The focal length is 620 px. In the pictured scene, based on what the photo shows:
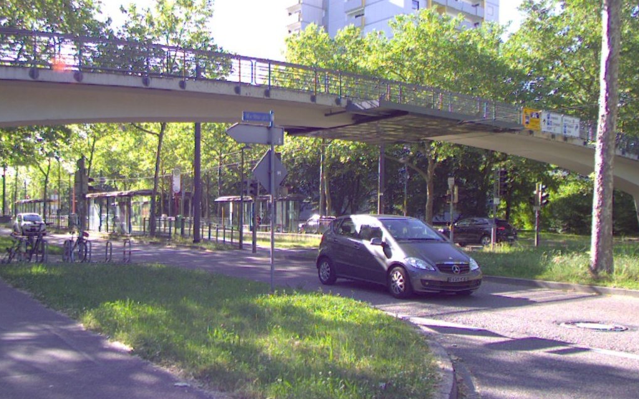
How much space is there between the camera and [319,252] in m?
14.7

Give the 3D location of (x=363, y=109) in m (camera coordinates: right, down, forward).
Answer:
(1.51, -3.19, 23.55)

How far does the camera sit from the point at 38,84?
16.4 metres

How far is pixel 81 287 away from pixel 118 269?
139 inches

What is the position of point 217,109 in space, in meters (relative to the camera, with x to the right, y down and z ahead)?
(-3.46, -2.95, 20.73)

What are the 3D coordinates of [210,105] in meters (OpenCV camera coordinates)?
(-3.66, -3.05, 20.55)

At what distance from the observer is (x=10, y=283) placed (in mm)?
11206

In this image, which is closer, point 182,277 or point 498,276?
point 182,277

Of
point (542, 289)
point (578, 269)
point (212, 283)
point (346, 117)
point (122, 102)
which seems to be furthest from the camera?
point (346, 117)

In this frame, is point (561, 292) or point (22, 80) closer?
point (561, 292)

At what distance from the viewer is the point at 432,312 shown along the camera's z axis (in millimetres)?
10328

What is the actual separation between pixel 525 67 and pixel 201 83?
33370mm

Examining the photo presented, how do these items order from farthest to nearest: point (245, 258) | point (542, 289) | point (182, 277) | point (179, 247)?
point (179, 247) > point (245, 258) > point (542, 289) > point (182, 277)

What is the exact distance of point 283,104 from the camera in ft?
74.7

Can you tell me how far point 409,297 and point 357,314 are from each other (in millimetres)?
3836

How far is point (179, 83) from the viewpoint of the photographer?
18.4 m

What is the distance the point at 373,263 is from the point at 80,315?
6.57 m

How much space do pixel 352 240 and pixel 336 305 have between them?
15.8 ft

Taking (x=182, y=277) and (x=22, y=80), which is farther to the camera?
(x=22, y=80)

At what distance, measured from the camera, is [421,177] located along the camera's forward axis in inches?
2449

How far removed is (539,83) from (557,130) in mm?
15456

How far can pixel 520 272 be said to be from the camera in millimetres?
15545

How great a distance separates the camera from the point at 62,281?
426 inches
